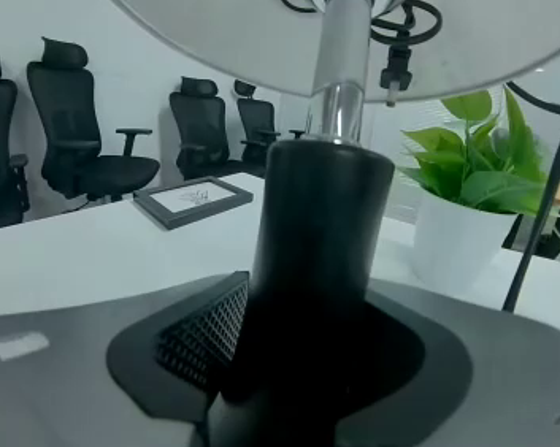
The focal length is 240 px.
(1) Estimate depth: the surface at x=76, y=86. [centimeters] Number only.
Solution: 101
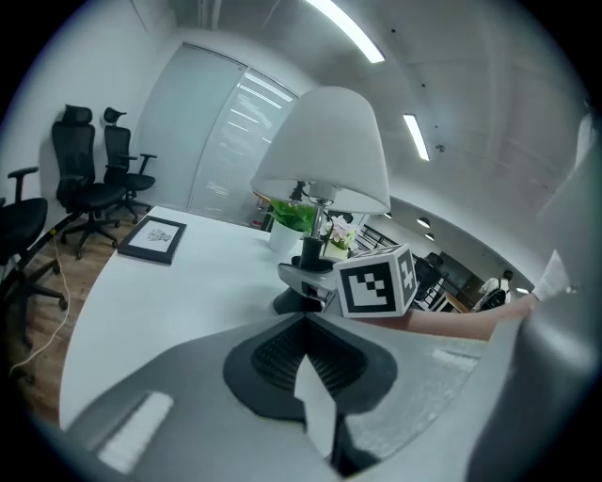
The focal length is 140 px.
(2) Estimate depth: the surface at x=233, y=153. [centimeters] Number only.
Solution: 169
